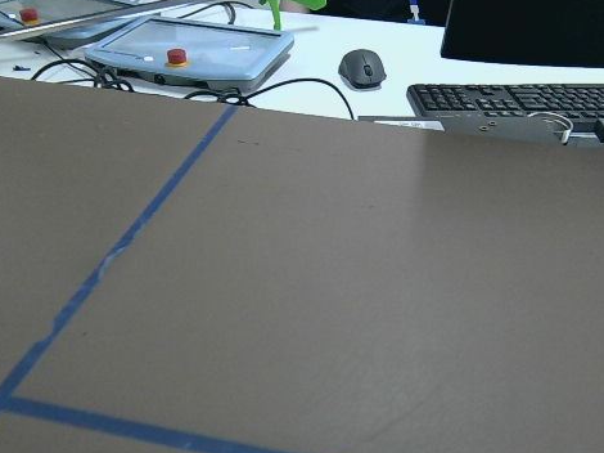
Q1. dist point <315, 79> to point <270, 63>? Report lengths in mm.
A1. 76 mm

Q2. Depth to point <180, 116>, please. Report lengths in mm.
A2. 625 mm

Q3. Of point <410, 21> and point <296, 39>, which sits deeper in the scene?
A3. point <410, 21>

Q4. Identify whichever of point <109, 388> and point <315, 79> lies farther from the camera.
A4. point <315, 79>

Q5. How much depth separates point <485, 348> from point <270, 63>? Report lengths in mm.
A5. 584 mm

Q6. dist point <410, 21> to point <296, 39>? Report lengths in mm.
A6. 364 mm

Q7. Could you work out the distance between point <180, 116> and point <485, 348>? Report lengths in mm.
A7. 399 mm

